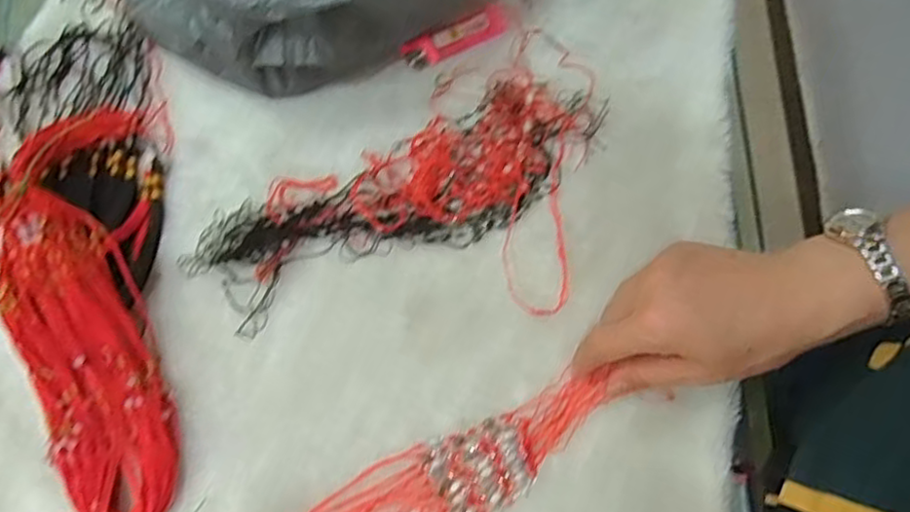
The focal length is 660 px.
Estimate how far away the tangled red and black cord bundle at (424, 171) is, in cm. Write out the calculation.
Opposite edges: (237, 335), (607, 108)
Physical span: about 28.9 cm
Apparent span = sqrt((607 - 237)^2 + (335 - 108)^2) = 434 px
Distance = focal length * physical span / apparent span = 660 * 28.9 / 434 = 43.9 cm
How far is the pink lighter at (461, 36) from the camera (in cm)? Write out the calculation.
Opposite edges: (404, 60), (506, 13)
Physical span: about 8.2 cm
Apparent span = sqrt((506 - 404)^2 + (60 - 13)^2) = 112 px
Distance = focal length * physical span / apparent span = 660 * 8.2 / 112 = 48.3 cm
